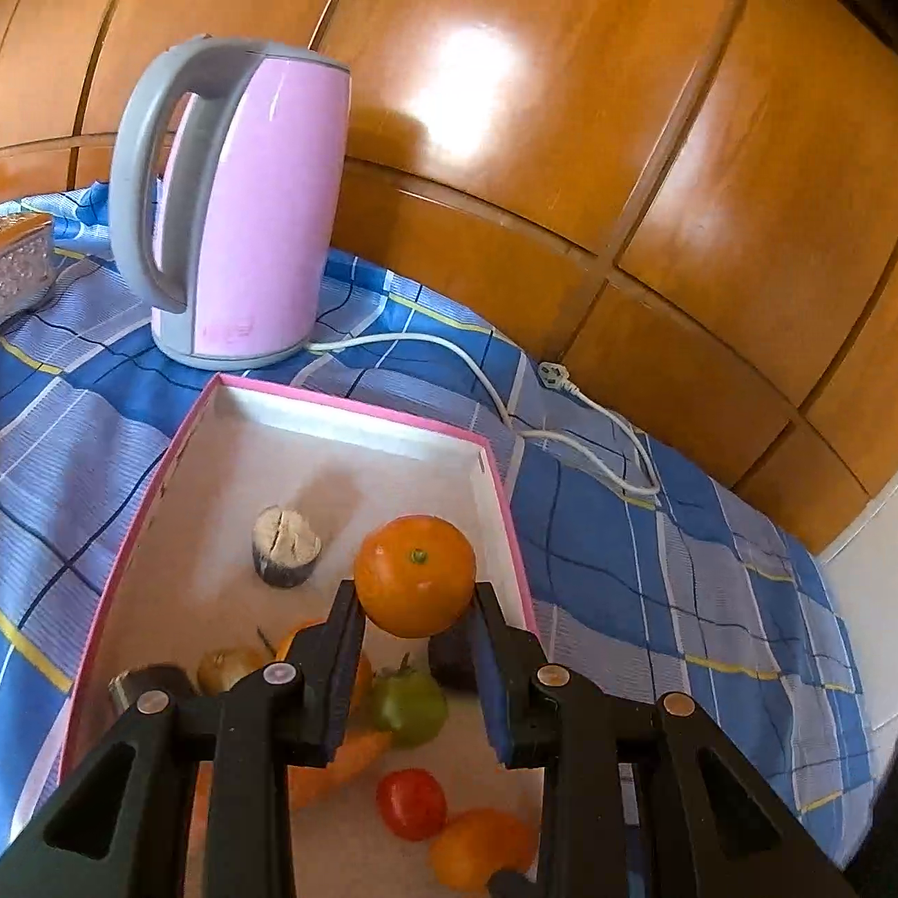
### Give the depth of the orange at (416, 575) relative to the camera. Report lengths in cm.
10 cm.

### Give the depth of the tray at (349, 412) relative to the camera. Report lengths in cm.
27 cm.

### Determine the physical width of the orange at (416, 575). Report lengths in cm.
3 cm.

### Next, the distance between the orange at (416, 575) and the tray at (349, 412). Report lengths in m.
0.19 m.

